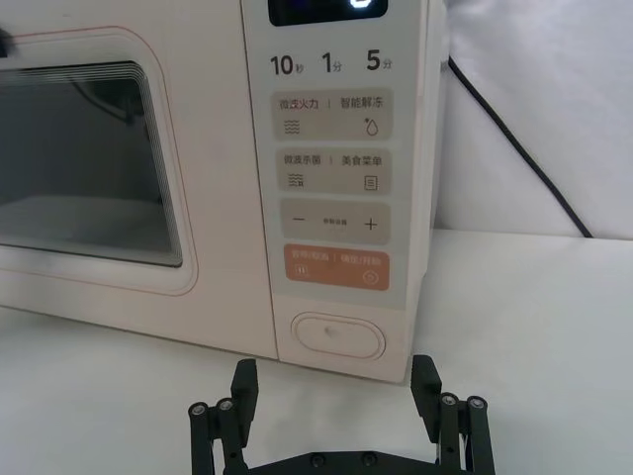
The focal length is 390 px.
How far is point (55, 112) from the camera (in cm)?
23.4
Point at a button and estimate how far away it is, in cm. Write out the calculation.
Location: (339, 335)
Edge pixels: (292, 328), (385, 343)
Apparent size = sqrt((385 - 292)**2 + (343 - 328)**2) = 94 px
Actual size ~ 5.6 cm
Depth = focal length * actual size / apparent size = 390 * 5.6 / 94 = 23.2 cm
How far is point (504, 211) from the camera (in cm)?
43.7
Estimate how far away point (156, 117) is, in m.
0.209
